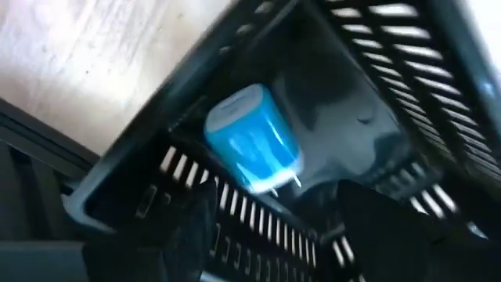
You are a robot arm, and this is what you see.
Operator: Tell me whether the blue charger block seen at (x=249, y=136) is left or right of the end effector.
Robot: left
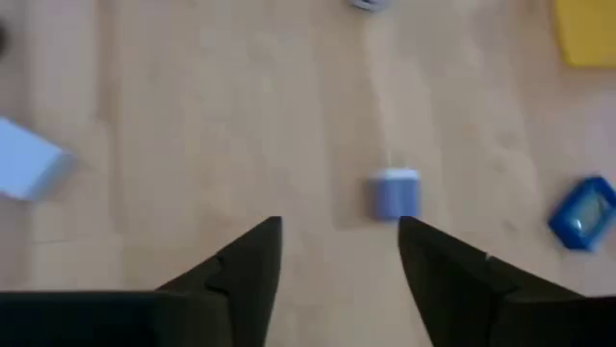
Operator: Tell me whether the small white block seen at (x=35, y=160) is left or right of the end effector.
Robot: left
